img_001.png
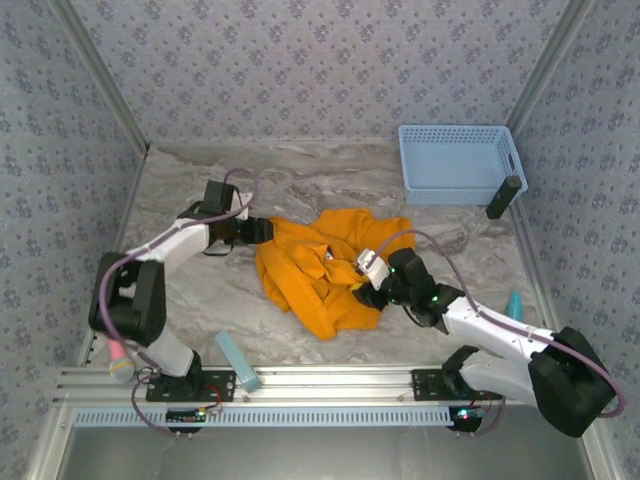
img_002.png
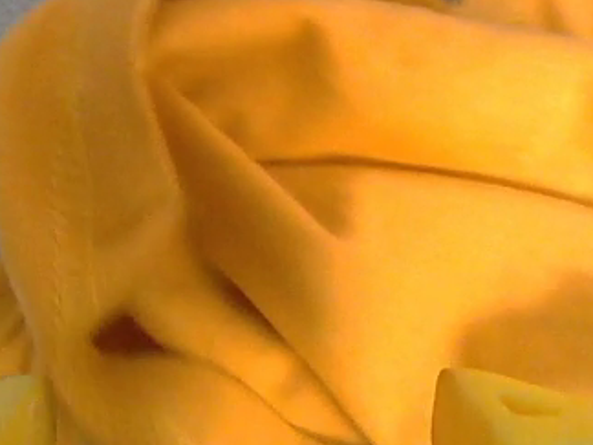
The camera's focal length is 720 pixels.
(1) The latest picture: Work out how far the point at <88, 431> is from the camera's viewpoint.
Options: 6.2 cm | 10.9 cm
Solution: 10.9 cm
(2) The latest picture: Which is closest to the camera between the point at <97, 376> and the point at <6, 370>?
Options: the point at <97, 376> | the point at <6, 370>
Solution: the point at <97, 376>
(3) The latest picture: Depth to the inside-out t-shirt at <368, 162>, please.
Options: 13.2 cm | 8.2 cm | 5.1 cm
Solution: 13.2 cm
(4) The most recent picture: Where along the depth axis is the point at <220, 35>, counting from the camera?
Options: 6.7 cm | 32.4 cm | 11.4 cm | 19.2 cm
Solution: 11.4 cm
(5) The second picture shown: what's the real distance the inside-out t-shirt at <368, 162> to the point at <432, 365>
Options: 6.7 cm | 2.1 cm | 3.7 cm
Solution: 3.7 cm
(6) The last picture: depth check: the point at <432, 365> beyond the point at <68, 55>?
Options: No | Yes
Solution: Yes
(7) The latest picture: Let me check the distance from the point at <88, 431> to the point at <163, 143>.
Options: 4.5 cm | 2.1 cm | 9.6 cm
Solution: 4.5 cm
